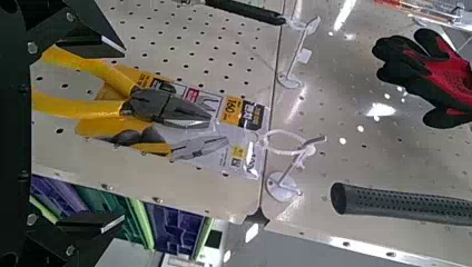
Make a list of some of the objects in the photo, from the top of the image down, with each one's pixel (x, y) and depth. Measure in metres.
1. red and black glove: [430, 69]; 0.298 m
2. white display hook: [288, 80]; 0.356 m
3. yellow handled pliers: [165, 108]; 0.174 m
4. clear plastic package: [227, 146]; 0.182 m
5. white display hook: [281, 186]; 0.250 m
6. black tool handle: [345, 198]; 0.174 m

